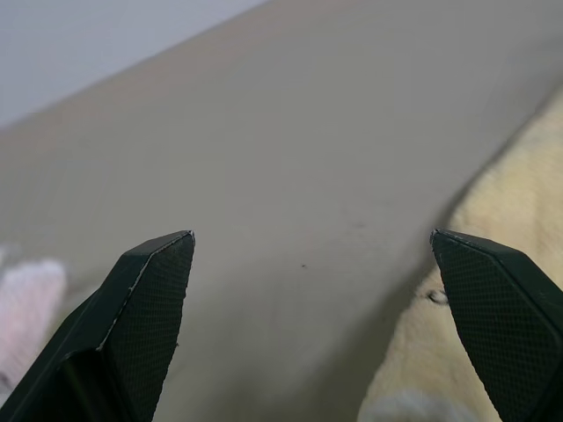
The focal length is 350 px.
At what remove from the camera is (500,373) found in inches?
2.86

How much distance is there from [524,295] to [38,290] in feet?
0.576

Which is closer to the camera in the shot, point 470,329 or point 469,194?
point 470,329

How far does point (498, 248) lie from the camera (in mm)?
80

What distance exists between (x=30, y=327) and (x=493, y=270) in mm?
165

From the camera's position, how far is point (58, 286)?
154 mm

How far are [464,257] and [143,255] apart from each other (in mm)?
78

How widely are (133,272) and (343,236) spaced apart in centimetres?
14.7

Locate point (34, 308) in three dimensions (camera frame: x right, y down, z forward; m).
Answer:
(-0.104, 0.041, 0.144)

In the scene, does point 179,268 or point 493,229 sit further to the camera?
point 493,229

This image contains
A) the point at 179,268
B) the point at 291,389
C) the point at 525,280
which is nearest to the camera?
the point at 525,280

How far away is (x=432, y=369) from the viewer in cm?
12.3

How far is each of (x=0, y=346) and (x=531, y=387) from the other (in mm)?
170

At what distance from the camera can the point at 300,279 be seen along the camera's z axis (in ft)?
0.621

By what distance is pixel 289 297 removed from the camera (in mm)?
182

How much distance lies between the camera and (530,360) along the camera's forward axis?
6.4cm

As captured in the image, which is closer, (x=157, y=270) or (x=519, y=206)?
(x=157, y=270)

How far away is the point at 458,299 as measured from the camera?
0.297 feet

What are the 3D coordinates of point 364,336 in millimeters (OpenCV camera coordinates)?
(38, 57, 159)

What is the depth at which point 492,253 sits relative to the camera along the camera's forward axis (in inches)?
3.06

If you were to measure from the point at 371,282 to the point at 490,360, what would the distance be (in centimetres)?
10.1

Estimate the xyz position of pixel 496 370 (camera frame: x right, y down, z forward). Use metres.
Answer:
(0.047, 0.034, 0.074)

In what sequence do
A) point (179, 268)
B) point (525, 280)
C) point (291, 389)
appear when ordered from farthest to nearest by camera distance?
point (291, 389)
point (179, 268)
point (525, 280)
